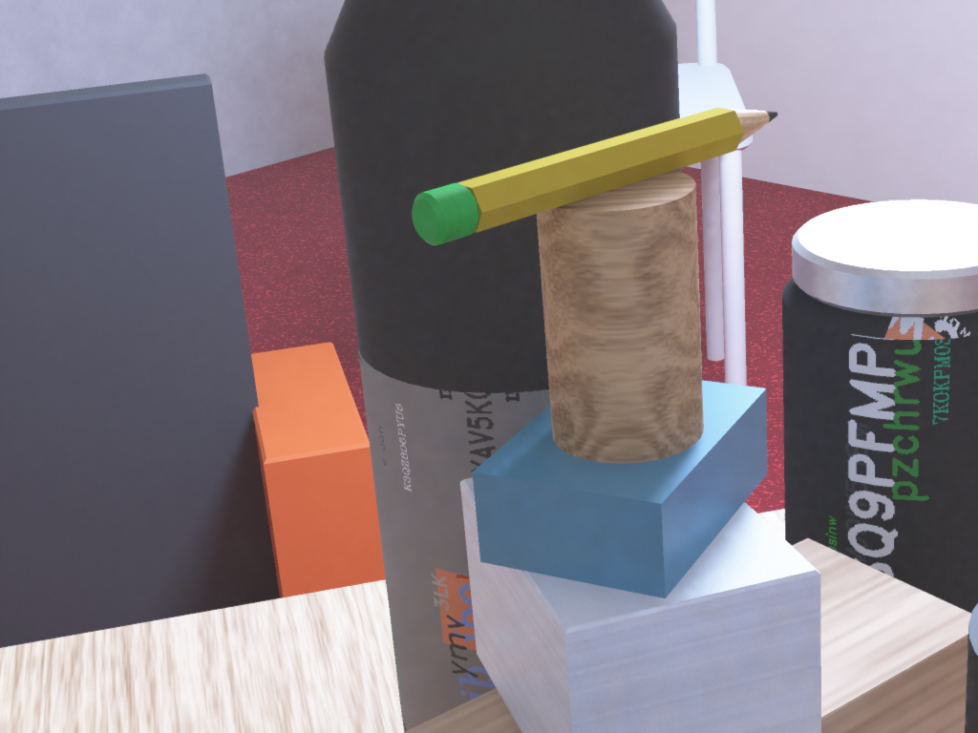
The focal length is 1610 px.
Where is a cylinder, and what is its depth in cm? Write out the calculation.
Position in the image: (624, 321)
Endpoints: (615, 189), (635, 462)
Span in the image = sqrt((635 - 615)**2 + (462 - 189)**2) = 274 px
Real span ~ 5.5 cm
Distance from the camera = focal length * real span / span in the image = 1610 * 5.5 / 274 = 32.3 cm
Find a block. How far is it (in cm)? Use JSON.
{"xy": [656, 648], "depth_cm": 31.8}
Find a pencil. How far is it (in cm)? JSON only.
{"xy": [580, 173], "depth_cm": 31.0}
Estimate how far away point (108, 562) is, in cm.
183.8
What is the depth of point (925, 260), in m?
0.486
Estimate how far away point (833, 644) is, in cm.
38.6
